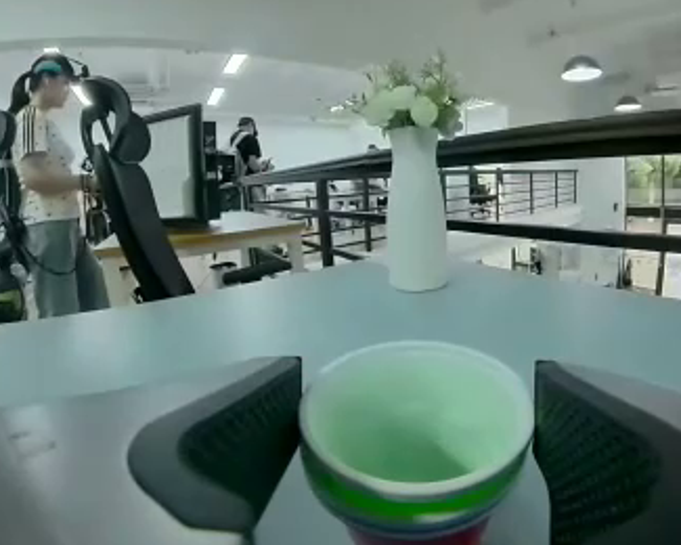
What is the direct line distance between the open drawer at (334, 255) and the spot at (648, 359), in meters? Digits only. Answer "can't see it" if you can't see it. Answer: can't see it
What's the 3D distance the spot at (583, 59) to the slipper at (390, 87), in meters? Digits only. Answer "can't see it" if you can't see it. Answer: can't see it
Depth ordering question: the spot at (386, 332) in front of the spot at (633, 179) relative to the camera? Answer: Yes.
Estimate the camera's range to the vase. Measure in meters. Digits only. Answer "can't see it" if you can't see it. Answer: 0.44
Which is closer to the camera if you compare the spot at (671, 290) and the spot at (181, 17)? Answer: spot at (181, 17)
